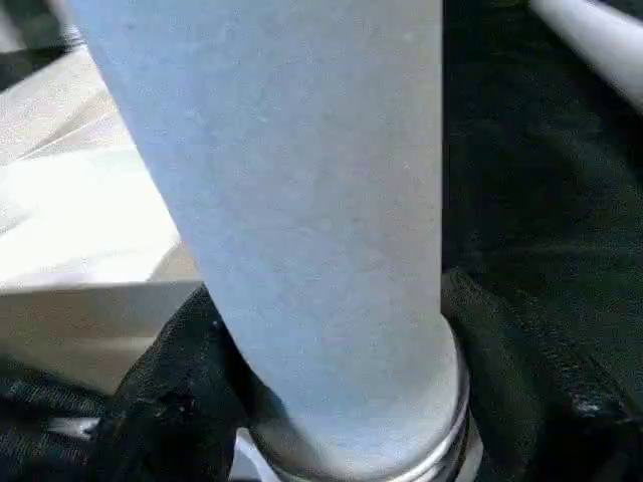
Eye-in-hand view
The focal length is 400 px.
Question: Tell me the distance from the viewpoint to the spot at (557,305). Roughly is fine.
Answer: 18 cm

